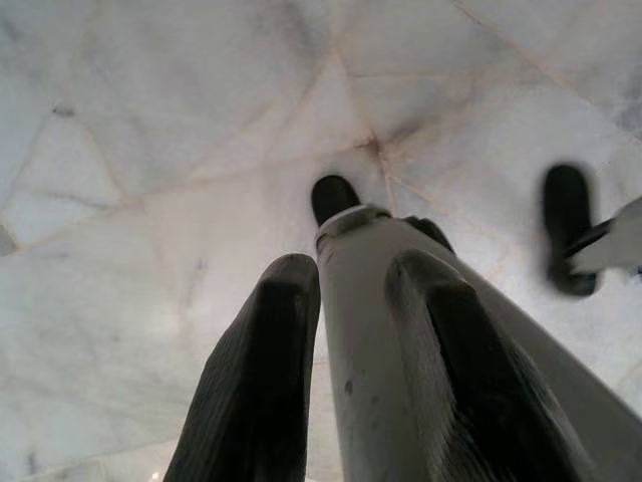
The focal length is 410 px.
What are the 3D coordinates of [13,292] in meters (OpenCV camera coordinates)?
(-0.509, 0.085, 0.664)

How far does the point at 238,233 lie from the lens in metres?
0.627

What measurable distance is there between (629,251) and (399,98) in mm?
345

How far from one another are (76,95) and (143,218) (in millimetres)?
205

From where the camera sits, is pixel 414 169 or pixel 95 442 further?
pixel 95 442

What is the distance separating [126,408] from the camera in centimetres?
69.3

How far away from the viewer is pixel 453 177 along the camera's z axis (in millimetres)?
603

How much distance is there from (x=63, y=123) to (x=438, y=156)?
56.7cm

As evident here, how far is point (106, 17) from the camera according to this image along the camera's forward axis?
58.3cm

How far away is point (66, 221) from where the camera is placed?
636mm

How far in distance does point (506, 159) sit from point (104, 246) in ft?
2.074

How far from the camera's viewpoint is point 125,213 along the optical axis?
62.9 centimetres

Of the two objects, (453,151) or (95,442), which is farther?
(95,442)

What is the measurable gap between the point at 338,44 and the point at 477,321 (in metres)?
0.589

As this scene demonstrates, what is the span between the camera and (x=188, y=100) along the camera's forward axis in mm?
597

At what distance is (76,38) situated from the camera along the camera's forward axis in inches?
23.20

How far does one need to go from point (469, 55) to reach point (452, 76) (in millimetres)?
37

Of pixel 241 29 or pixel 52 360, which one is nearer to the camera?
pixel 241 29

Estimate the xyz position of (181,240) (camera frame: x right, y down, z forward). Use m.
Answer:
(-0.221, -0.001, 0.632)

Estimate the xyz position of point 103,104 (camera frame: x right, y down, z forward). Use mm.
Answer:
(-327, -204, 603)

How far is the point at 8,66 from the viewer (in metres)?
0.599
